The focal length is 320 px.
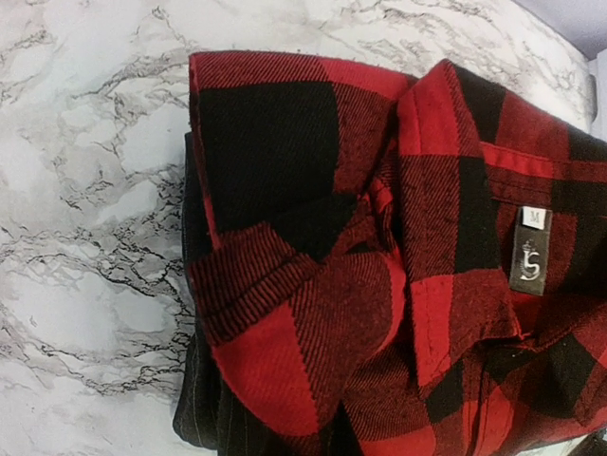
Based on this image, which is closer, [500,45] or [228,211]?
[228,211]

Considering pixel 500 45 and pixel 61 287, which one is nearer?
pixel 61 287

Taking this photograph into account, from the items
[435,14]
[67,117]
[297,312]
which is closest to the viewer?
[297,312]

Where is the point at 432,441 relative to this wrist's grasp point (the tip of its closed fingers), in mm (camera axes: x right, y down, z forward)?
(46, 26, 6)

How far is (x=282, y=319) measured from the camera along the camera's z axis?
59 millimetres

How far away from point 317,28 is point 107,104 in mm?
154

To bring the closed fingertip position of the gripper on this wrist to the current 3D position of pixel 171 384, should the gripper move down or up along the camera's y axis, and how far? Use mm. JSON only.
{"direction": "down", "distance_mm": 39}

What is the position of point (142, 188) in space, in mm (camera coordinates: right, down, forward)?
(-97, -27, 168)

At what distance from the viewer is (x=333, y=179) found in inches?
3.23

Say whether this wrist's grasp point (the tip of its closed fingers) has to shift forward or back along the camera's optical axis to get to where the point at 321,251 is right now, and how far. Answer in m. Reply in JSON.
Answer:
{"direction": "back", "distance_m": 0.024}

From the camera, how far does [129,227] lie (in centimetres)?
16.5

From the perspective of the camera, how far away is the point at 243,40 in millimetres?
185

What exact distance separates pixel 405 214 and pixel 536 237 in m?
0.08

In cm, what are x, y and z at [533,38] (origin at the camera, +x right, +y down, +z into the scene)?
(29.4, -25.7, 29.5)

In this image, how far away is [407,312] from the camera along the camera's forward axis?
3.55 inches

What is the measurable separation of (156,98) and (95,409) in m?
0.20

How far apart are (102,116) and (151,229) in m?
0.08

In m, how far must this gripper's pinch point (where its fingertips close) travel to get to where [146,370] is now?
0.13

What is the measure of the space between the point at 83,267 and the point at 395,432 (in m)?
0.18

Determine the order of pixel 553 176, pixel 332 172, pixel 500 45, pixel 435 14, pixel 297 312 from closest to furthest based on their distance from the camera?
pixel 297 312, pixel 332 172, pixel 553 176, pixel 435 14, pixel 500 45

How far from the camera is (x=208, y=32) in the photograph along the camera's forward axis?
17.7 centimetres

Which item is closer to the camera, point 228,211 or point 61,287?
point 228,211

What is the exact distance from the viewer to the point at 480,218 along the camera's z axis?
0.305 feet

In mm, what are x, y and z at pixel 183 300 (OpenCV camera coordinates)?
(-74, 39, 175)

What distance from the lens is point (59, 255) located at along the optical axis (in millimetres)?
151

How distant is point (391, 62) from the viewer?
0.22 m

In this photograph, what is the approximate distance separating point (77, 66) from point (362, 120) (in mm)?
193
